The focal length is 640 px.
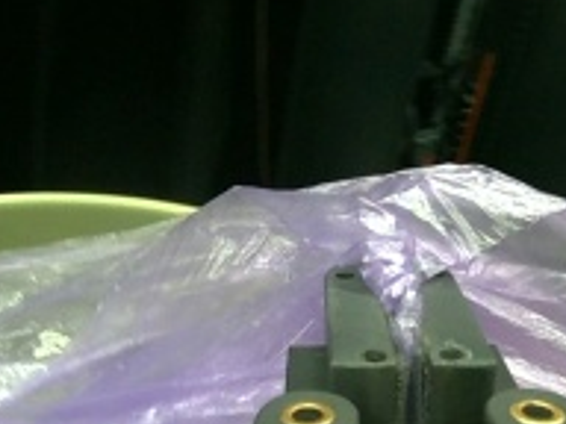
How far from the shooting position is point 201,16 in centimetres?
152.4

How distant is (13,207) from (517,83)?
6.019 ft

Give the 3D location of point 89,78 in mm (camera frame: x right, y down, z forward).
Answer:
(-454, -315, 1584)

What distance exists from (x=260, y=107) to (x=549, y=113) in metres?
0.791

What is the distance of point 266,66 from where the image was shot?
1553mm

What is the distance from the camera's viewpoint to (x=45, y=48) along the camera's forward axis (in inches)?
59.03

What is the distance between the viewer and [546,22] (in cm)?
176.8

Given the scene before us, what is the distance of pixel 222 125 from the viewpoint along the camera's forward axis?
66.38 inches

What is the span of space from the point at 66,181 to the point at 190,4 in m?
0.536

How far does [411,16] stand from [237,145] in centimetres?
53.3

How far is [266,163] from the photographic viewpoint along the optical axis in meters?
1.655

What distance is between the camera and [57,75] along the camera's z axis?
1538mm

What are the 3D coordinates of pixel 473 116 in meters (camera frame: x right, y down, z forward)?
(0.608, -0.303, 2.029)

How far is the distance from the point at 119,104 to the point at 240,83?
309 millimetres

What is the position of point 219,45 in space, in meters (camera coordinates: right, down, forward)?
(-0.147, -0.394, 1.575)

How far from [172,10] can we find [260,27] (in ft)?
0.791

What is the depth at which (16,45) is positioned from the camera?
145.6 centimetres

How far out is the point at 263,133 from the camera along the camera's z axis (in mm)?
1627
